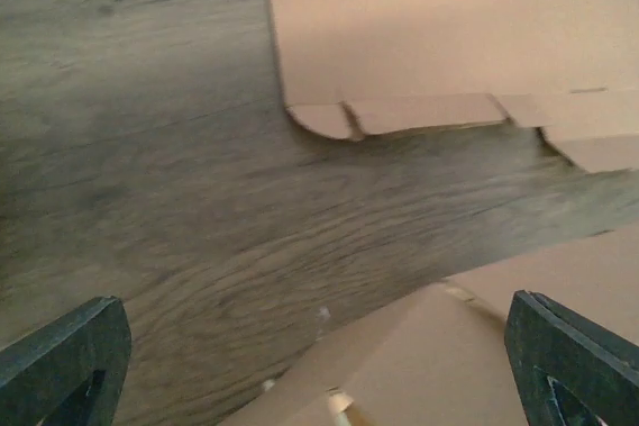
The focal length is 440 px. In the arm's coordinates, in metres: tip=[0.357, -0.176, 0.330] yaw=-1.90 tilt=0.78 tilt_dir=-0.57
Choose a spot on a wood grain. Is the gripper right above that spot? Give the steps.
Wood grain: pixel (133, 164)
Going straight down, the gripper lands at: (235, 309)
Error right in the picture ~ -0.099 m
Error up in the picture ~ 0.127 m
Picture right, in the arm's axes = (cos(yaw), sin(yaw)) = (cos(-1.90), sin(-1.90)) = (-0.323, -0.946)
Picture up, in the arm's axes = (-sin(yaw), cos(yaw)) = (0.946, -0.323)
Move = error right * picture right + error up * picture up = -0.099 * (-0.323, -0.946) + 0.127 * (0.946, -0.323) = (0.152, 0.053) m
Target = tip + move = (0.357, -0.176) + (0.152, 0.053) = (0.509, -0.123) m
Distance to move = sqrt(0.152**2 + 0.053**2) = 0.161 m
Lined up (within 0.02 m)? 0.161 >= 0.02, so no
